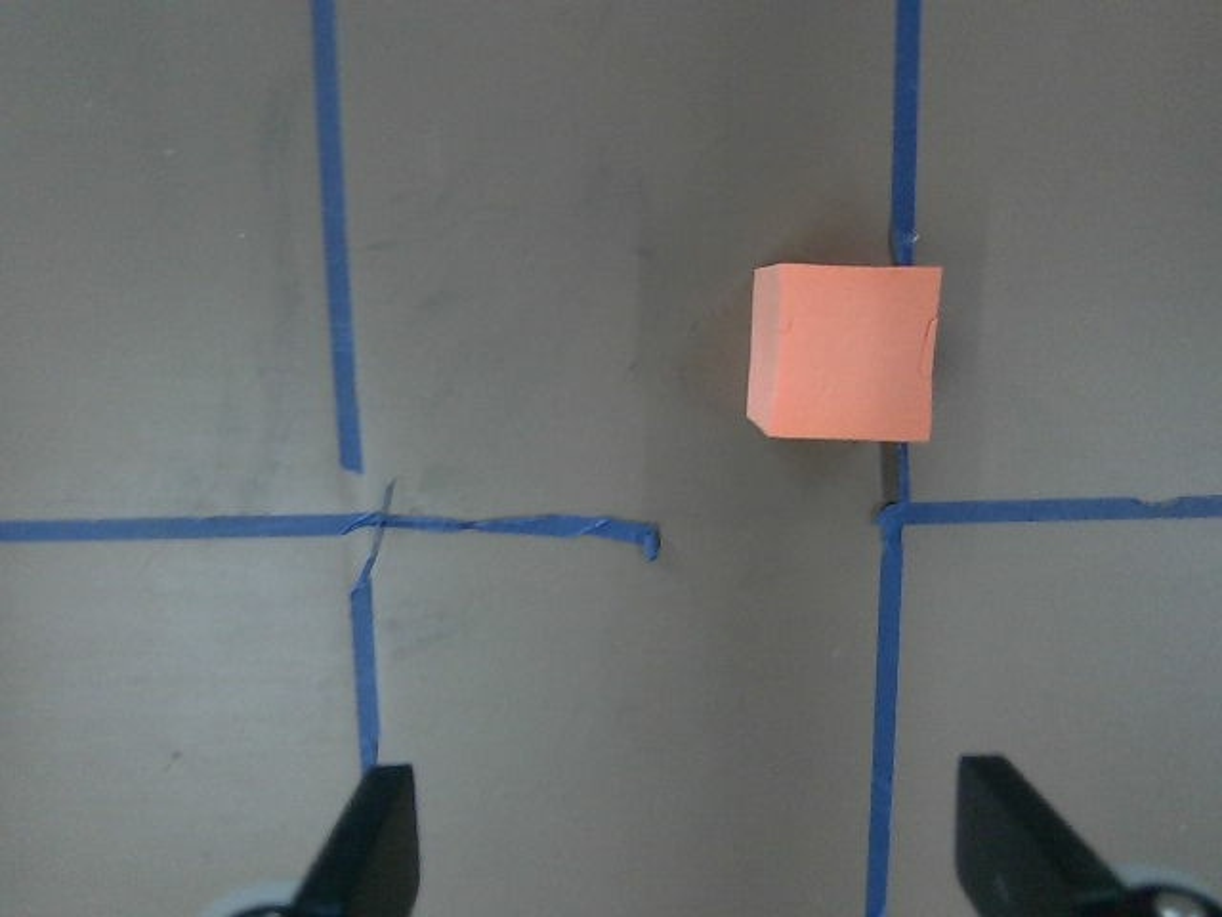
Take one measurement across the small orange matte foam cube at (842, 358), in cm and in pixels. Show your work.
Actual span ≈ 6.2 cm
Endpoints: (839, 437), (847, 266)
Apparent span = √((847 − 839)² + (437 − 266)²) = 171 px
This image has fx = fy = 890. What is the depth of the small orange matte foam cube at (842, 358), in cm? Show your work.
Distance from the camera = focal length × actual span / apparent span = 890 × 6.2 / 171 = 32.3 cm
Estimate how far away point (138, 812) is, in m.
0.422
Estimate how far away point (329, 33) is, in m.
0.358
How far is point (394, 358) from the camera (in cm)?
38.1
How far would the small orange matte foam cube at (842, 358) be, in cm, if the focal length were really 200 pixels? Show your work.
Distance from the camera = focal length × actual span / apparent span = 200 × 6.2 / 171 = 7.3 cm
